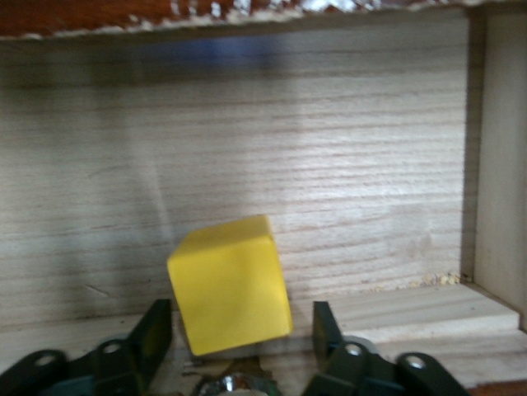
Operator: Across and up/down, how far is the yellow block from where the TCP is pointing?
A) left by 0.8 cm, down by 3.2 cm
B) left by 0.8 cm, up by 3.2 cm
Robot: B
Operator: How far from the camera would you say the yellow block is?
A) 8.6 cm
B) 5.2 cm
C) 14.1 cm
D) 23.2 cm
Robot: C
